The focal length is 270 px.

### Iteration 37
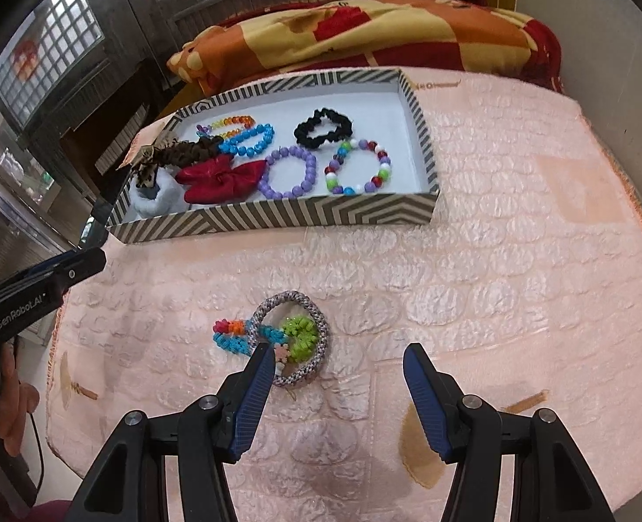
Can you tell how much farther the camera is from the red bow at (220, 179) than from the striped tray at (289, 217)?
Around 3.3 centimeters deeper.
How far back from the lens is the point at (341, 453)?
13.2 centimeters or so.
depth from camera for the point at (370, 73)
The depth is 27.7 centimeters.

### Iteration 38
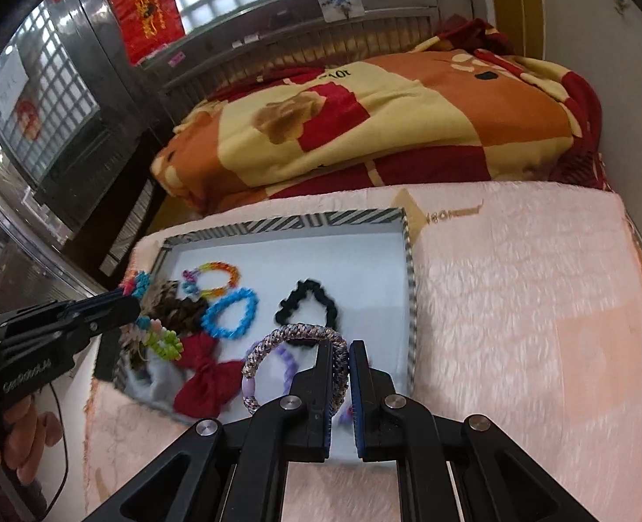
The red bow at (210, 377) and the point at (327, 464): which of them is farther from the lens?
The red bow at (210, 377) is farther.

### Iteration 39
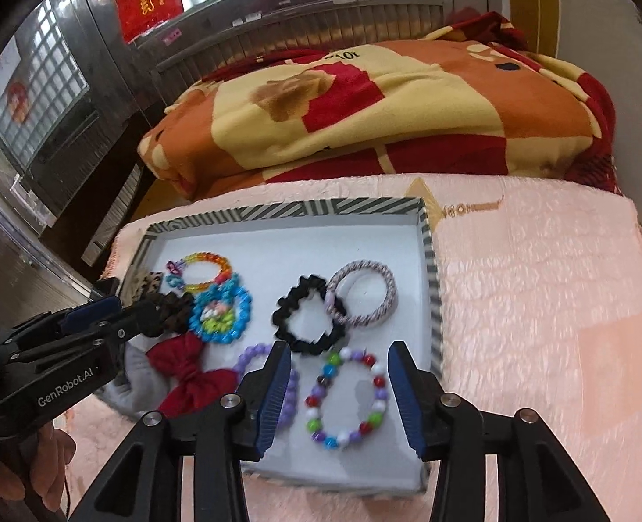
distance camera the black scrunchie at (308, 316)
The depth is 22.0 centimeters.

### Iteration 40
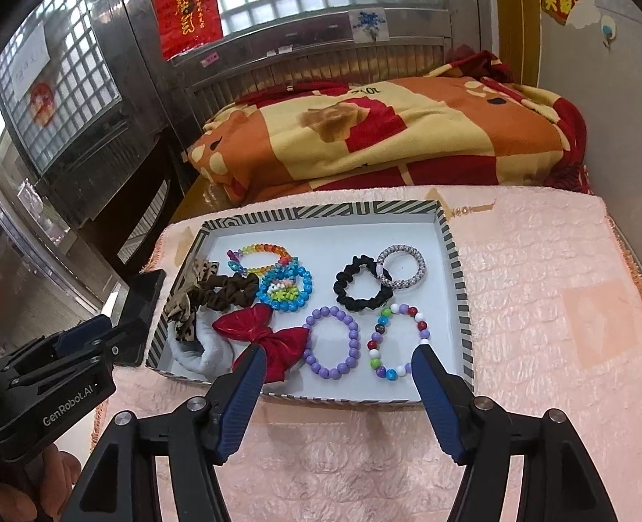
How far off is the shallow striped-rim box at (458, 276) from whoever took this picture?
It's about 23.6 centimeters away.
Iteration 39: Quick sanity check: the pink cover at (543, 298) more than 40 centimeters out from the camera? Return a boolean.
False
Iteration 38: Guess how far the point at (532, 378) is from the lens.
I'd estimate 15.9 centimeters.
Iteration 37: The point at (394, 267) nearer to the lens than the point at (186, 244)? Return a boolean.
True
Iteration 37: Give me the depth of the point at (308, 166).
23.9 centimeters, roughly.
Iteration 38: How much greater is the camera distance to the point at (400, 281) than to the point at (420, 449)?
About 19.2 centimeters.
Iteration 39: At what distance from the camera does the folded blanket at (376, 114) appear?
Around 22.8 centimeters.
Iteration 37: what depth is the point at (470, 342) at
Its depth is about 15.0 centimeters.
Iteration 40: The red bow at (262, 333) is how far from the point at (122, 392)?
Estimated: 23.4 centimeters.
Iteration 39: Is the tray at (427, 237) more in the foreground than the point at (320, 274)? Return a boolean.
True
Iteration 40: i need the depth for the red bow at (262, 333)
Estimated at 25.5 centimeters.
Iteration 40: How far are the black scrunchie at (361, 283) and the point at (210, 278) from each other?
It's about 18.1 centimeters.
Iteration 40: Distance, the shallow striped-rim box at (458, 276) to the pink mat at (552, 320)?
Somewhere around 13.0 centimeters.
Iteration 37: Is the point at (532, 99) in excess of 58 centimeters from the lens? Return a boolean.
False
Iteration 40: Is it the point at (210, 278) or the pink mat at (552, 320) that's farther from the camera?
The point at (210, 278) is more distant.
